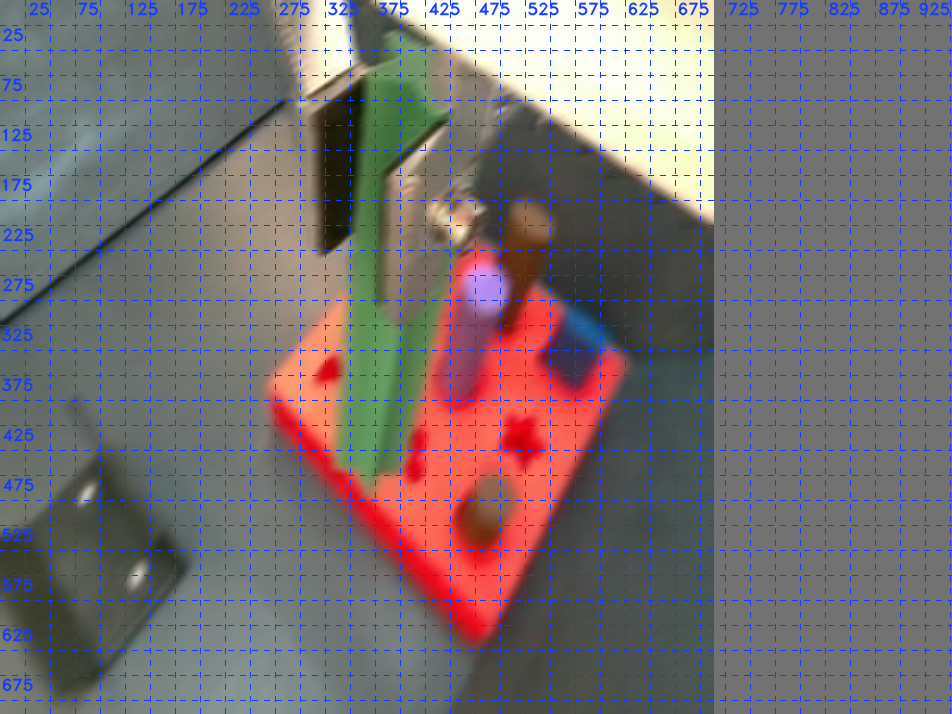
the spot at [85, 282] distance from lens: 0.517 m.
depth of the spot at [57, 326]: 0.492 m.
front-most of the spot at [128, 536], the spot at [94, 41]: The spot at [128, 536].
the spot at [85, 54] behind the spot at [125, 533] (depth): 0.117 m.
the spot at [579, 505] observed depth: 0.417 m.
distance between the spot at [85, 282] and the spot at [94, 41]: 0.201 m.
